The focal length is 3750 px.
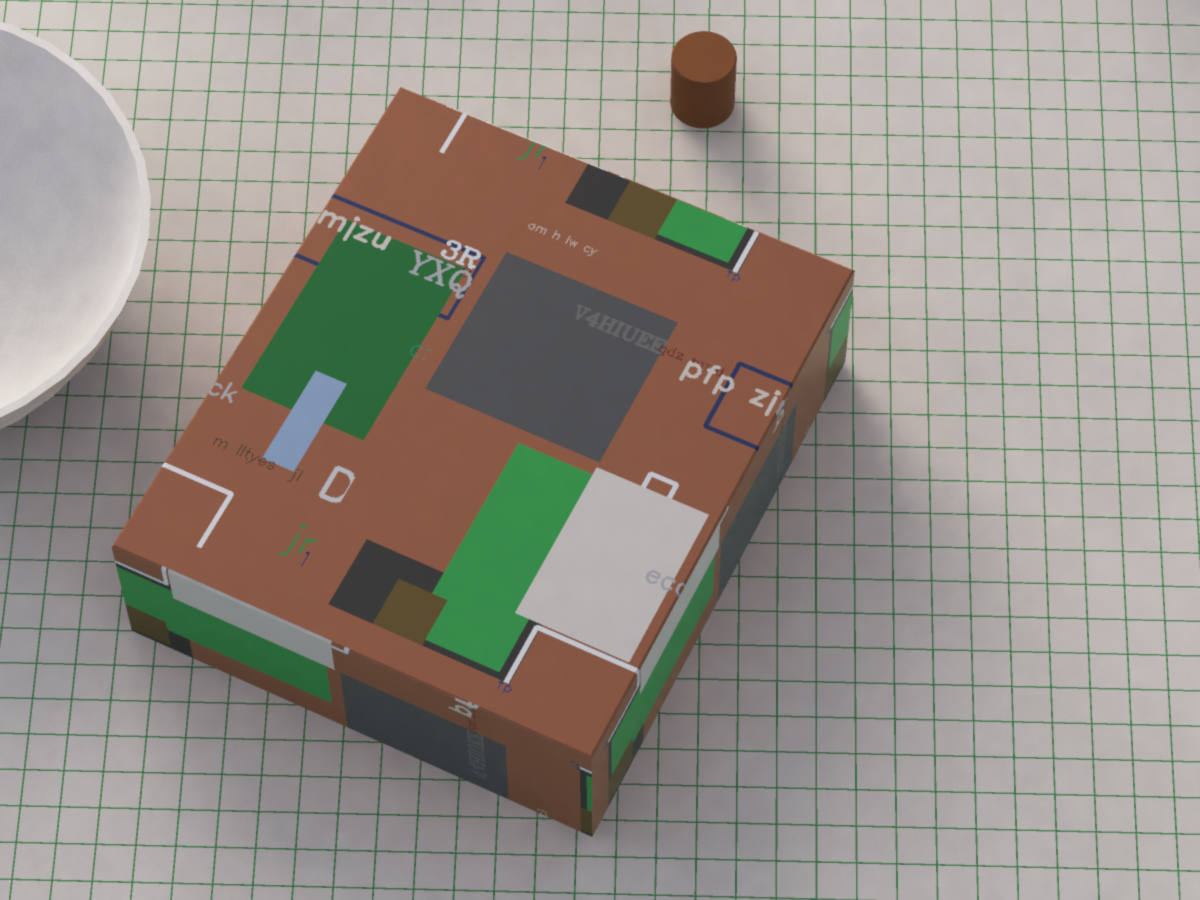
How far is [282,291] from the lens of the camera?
4.052 ft

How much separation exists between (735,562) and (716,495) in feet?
0.182

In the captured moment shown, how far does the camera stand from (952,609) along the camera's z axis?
124.3cm

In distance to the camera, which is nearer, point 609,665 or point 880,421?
point 609,665

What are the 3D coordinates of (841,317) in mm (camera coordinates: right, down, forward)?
(81, -44, 1251)

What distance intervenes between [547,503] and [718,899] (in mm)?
137

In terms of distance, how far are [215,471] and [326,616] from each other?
0.064 m

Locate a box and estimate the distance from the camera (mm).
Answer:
[488, 457], 1204 mm

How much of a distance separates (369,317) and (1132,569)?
0.877 ft

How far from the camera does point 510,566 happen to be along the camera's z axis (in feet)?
3.884

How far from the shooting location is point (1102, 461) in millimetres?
1271

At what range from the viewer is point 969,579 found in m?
1.249

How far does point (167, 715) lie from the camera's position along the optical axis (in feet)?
4.017

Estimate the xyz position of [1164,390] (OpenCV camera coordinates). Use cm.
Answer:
(19.3, -2.0, 128.5)

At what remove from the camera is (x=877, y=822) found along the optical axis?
1.205m

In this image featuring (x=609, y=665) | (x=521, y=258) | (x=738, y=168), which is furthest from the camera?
(x=738, y=168)

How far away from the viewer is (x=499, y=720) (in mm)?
1159

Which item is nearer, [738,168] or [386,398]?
[386,398]
